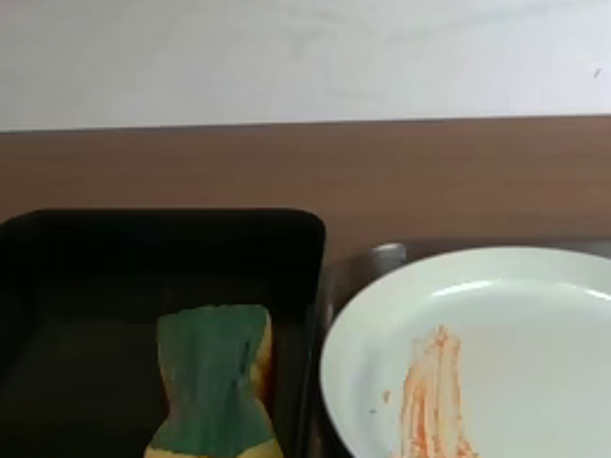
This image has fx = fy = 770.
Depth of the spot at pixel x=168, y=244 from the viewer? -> The estimated depth of the spot at pixel x=168, y=244 from the camera is 43.0 cm.
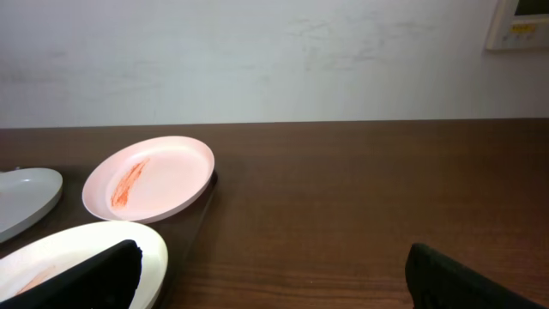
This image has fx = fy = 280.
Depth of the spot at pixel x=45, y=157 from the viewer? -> The estimated depth of the spot at pixel x=45, y=157 from the camera is 54.5 cm.
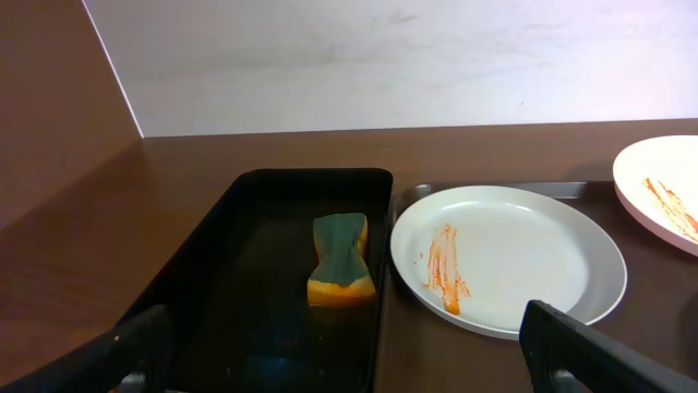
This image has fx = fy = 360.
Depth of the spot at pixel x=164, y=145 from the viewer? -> The estimated depth of the spot at pixel x=164, y=145 from the camera is 66.0 cm.
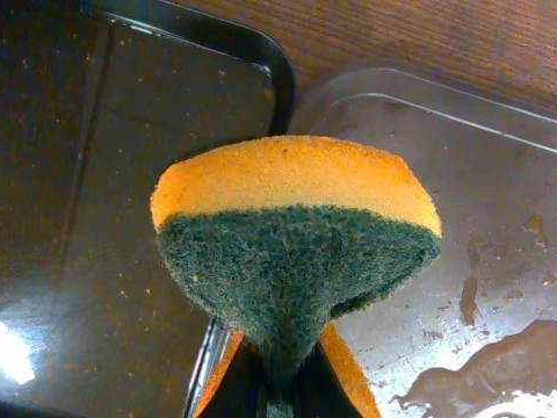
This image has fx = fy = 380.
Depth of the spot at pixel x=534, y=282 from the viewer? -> The estimated depth of the spot at pixel x=534, y=282 from the camera is 21.1 cm.
